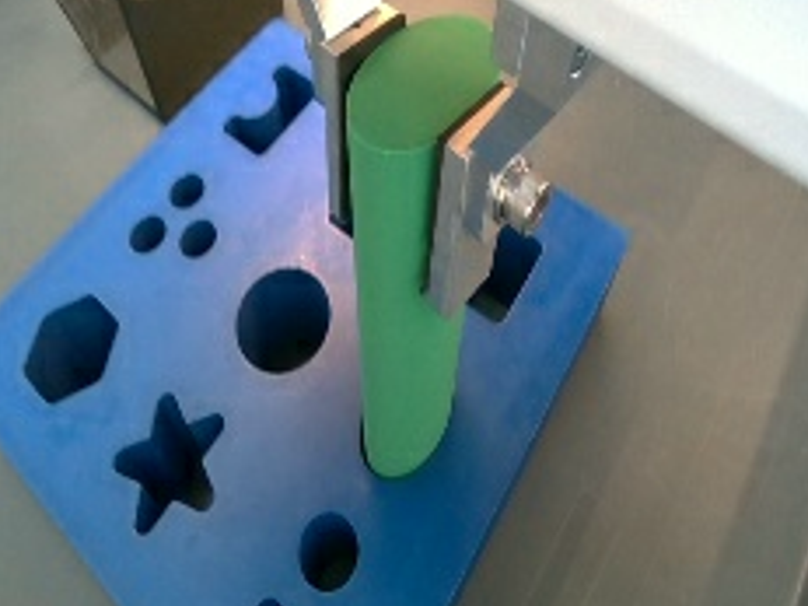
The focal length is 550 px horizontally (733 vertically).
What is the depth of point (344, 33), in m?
0.132
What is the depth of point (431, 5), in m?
0.412
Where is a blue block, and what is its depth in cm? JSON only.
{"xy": [173, 383], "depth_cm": 23.8}
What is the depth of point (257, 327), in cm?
27.2
